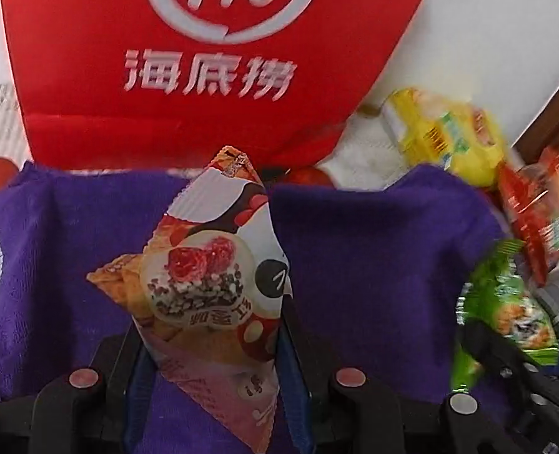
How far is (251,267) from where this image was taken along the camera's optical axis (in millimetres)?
91

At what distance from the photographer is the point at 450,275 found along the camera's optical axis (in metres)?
0.279

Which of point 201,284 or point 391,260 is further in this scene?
point 391,260

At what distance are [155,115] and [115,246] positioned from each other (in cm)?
8.0

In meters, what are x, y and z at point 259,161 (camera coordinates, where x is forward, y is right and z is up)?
(0.272, -0.014, 0.047)

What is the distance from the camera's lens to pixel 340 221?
0.850 feet

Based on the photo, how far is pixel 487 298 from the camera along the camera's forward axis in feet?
0.581

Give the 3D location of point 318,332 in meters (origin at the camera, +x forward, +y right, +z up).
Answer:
(0.223, 0.025, -0.063)

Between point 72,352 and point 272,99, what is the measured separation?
0.181 m

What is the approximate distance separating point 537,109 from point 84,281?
0.663 m

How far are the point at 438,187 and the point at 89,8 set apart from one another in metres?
0.277

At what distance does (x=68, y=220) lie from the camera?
184 millimetres

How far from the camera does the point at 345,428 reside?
71mm

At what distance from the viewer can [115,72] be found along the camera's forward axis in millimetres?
177

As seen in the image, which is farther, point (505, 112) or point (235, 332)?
point (505, 112)

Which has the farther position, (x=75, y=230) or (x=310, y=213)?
(x=310, y=213)

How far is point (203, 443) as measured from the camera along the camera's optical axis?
0.166m
